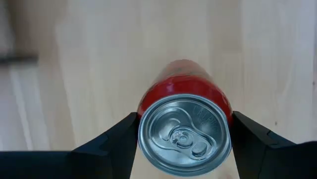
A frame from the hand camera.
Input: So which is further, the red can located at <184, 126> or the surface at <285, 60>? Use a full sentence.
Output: Depth comparison of the red can located at <184, 126> and the surface at <285, 60>: the farther is the surface at <285, 60>.
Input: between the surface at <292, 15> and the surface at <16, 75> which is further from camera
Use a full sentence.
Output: Comparing the surface at <16, 75> and the surface at <292, 15>, the more distant object is the surface at <16, 75>.
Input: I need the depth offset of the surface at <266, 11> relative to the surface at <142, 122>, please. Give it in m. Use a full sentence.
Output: Depth-wise, the surface at <266, 11> exceeds the surface at <142, 122> by 0.129 m.
